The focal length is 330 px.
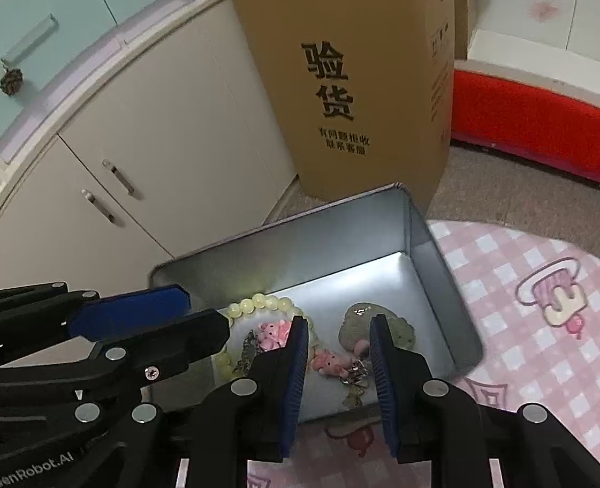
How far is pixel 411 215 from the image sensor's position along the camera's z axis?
0.15 meters

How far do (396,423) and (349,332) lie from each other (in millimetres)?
115

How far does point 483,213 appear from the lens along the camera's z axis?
965mm

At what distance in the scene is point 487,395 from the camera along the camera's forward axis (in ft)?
0.48

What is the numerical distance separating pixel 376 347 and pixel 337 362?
0.270ft

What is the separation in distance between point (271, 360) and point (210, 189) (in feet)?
2.63

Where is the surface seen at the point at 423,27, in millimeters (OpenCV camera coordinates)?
(219, -412, 495)

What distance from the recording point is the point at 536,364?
14.3cm

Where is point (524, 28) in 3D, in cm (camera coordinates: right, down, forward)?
(79.0, -80.1, 80.9)

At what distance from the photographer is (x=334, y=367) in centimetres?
17.7

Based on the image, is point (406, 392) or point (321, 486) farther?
point (321, 486)

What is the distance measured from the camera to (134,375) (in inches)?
3.42

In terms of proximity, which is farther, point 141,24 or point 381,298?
point 141,24

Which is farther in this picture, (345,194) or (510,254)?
(345,194)

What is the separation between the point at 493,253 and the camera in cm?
18.6

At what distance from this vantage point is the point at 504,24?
84.6 cm

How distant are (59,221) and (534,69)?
1286 millimetres
